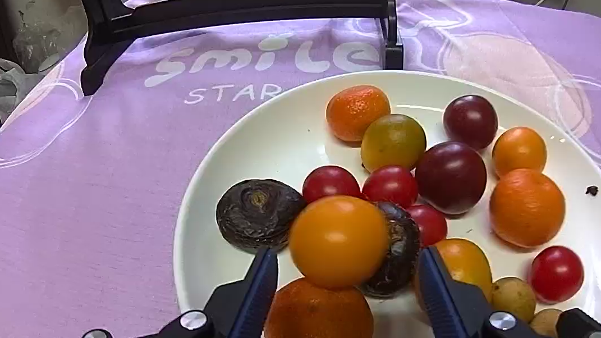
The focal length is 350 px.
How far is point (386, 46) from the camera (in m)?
0.305
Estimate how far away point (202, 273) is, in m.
0.149
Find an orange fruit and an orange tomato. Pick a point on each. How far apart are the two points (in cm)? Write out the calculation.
Orange fruit: pixel (319, 330), depth ≈ 12.0 cm
Orange tomato: pixel (340, 234), depth ≈ 12.0 cm
Gap across the image ≈ 3.9 cm
Depth gap = 12.0 - 12.0 = 0.0 cm
Distance = √(gap across the image² + depth gap²) = √(3.9² + 0.0²) = 3.9 cm
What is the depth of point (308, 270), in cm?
12.3
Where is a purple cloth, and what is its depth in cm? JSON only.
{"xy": [54, 242], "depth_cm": 17.5}
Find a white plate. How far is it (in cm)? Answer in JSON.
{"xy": [281, 141], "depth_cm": 22.5}
